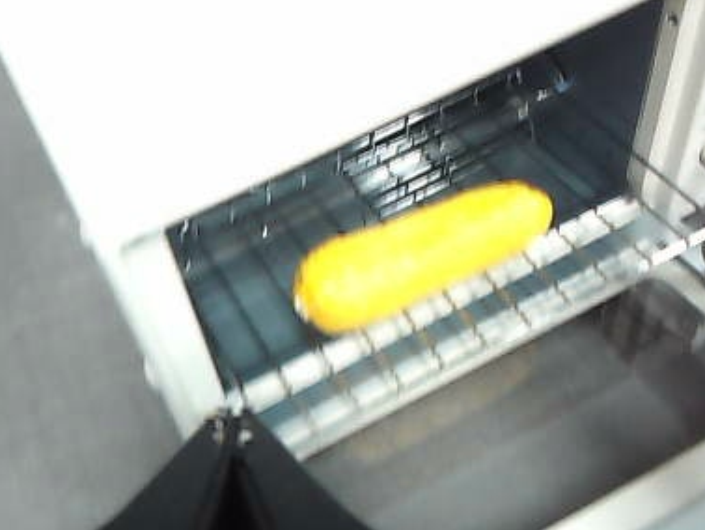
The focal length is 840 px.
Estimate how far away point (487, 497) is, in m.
0.434
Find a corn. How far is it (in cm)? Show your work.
Position in the image: (364, 275)
Endpoints: (295, 300), (551, 208)
Size in the image = sqrt((551 - 295)^2 + (300 - 208)^2) = 272 px
Physical size ≈ 13.6 cm
Depth = focal length * physical size / size in the image = 840 * 13.6 / 272 = 42.0 cm
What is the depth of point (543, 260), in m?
0.468
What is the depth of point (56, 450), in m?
0.501
